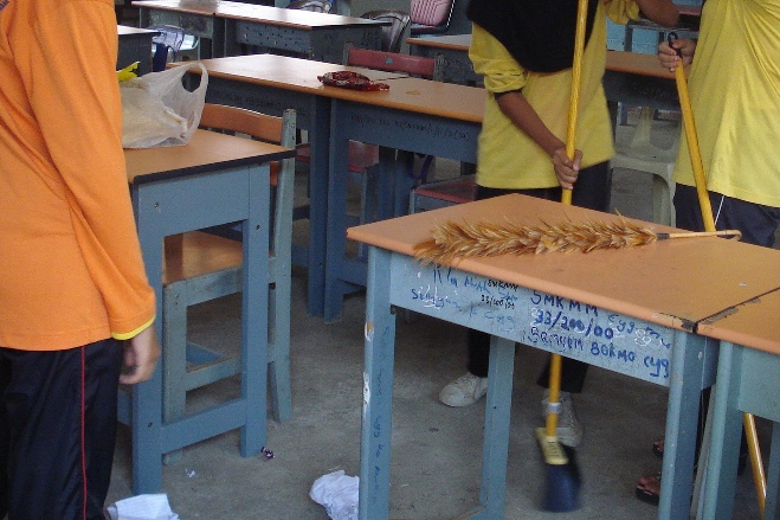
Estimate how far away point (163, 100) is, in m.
3.131
